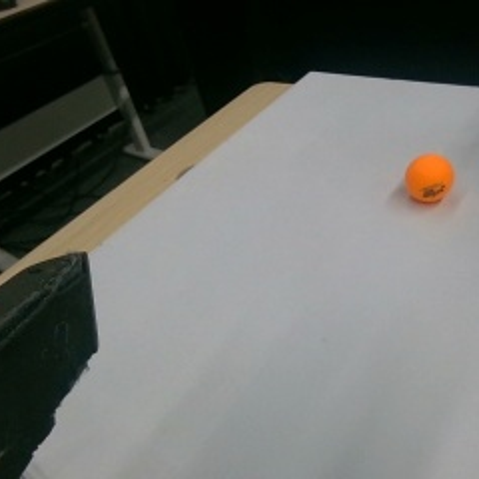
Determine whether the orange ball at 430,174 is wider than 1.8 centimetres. yes
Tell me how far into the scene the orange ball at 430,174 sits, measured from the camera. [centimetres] 35.0 centimetres
